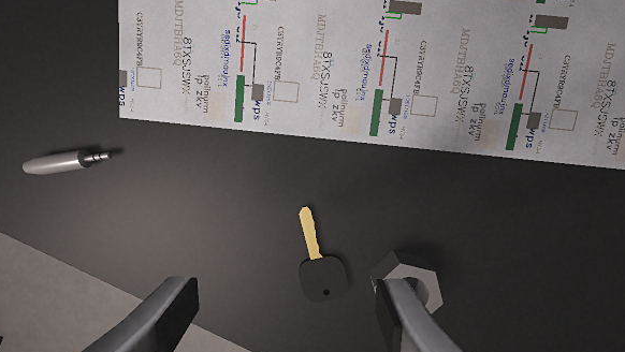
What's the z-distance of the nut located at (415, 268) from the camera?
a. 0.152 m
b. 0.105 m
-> a.
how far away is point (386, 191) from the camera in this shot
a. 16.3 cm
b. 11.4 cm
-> a.
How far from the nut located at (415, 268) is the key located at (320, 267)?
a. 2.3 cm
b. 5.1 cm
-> b.
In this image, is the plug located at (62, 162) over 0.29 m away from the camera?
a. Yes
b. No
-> b.
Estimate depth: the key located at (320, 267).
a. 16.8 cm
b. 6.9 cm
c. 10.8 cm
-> a.
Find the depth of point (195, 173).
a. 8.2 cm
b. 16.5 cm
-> b.
